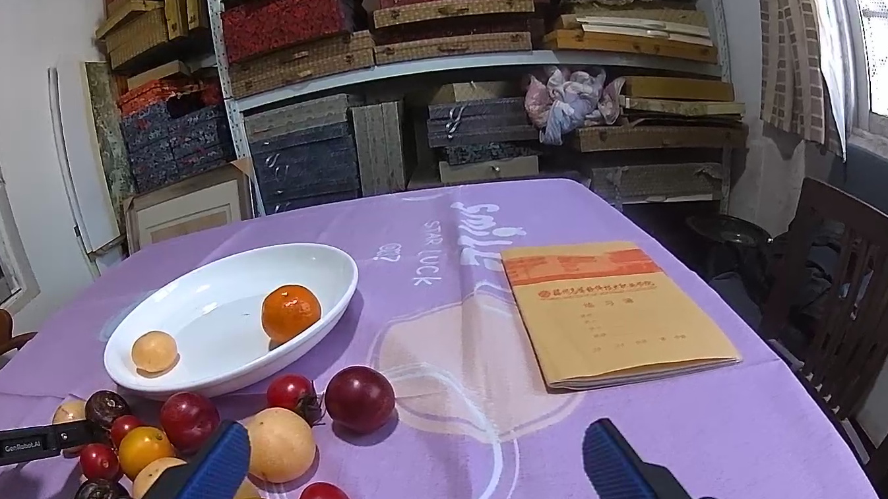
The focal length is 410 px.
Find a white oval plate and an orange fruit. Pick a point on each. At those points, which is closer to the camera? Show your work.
White oval plate: at (210, 309), depth: about 39.6 cm
Orange fruit: at (291, 309), depth: about 29.0 cm
Compare the depths: 29.0 < 39.6
Answer: orange fruit
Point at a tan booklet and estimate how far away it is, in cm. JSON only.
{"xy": [606, 318], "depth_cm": 28.3}
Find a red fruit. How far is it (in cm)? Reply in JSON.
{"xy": [189, 416], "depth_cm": 21.4}
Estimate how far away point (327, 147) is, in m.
1.34
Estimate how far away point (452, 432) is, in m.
0.22
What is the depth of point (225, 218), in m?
1.34
